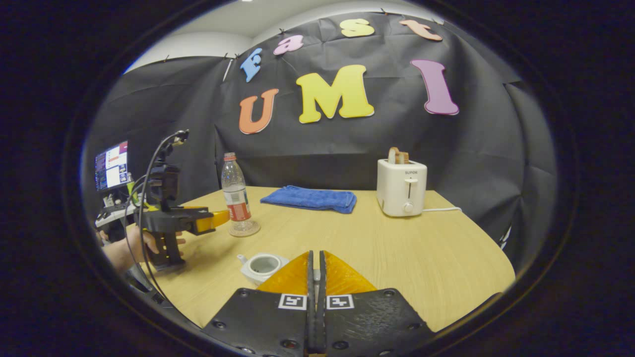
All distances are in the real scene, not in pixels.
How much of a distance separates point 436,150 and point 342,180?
48.2 cm

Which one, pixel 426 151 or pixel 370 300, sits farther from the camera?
pixel 426 151

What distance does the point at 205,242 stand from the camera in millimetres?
335

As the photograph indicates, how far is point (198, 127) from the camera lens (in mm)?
1040

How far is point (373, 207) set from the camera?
54.2 cm

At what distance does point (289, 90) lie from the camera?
775mm

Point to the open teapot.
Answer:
(261, 266)

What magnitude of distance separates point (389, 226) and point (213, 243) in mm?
459

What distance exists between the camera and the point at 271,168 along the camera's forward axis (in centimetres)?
95.8

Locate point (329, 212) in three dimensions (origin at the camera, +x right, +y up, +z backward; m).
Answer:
(0.048, -0.068, -0.519)

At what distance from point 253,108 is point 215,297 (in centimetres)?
118.3

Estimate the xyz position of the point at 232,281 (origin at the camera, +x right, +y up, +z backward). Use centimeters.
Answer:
(-14.0, -17.1, -21.4)

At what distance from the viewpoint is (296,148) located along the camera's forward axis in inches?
33.00

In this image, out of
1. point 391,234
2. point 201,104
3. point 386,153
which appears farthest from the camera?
point 201,104

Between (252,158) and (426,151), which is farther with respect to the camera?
(252,158)

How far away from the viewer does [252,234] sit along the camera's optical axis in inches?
15.38

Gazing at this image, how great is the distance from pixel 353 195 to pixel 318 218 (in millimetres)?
216

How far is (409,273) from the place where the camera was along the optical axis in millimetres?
211
